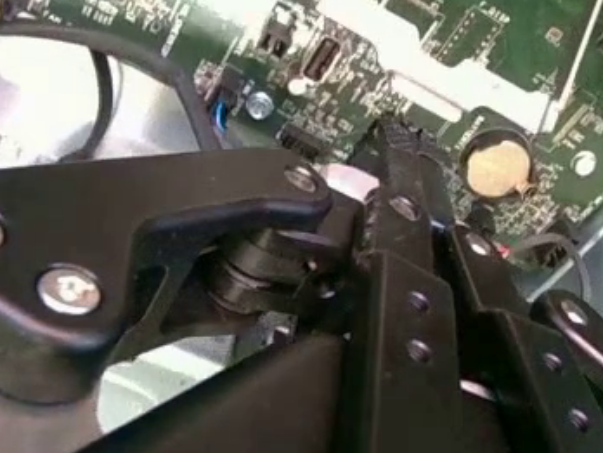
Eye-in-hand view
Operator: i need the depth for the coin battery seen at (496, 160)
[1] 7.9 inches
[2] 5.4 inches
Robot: [1] 7.9 inches
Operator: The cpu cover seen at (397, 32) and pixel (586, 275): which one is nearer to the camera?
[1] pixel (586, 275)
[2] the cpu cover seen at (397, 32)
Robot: [2] the cpu cover seen at (397, 32)
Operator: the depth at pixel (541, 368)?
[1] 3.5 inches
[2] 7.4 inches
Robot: [1] 3.5 inches
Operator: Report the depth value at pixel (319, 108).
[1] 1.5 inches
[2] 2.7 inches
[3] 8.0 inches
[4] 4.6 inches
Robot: [3] 8.0 inches
